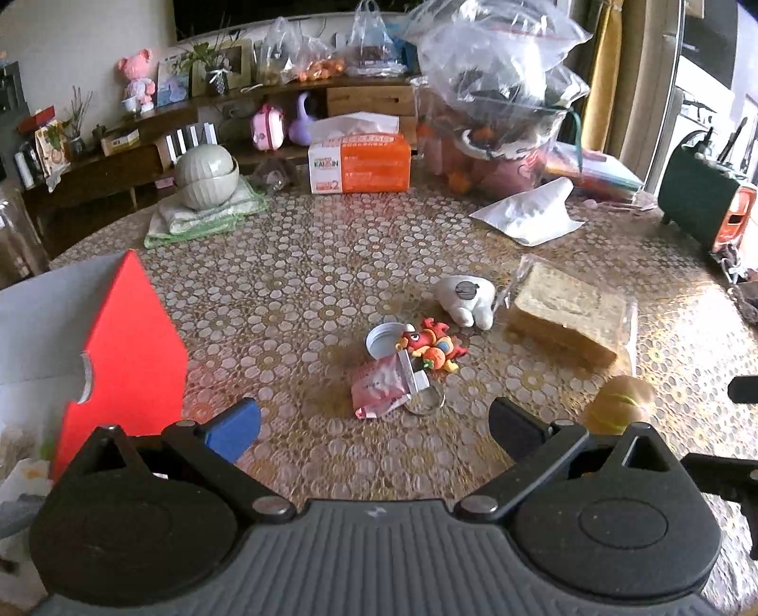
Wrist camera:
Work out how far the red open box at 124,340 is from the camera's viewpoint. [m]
0.161 m
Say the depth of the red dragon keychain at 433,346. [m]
0.245 m
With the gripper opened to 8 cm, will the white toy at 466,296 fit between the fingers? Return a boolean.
true
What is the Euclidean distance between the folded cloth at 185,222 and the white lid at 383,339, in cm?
30.9 cm
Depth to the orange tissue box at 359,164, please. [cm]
41.6 cm
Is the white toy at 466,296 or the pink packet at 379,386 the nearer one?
the pink packet
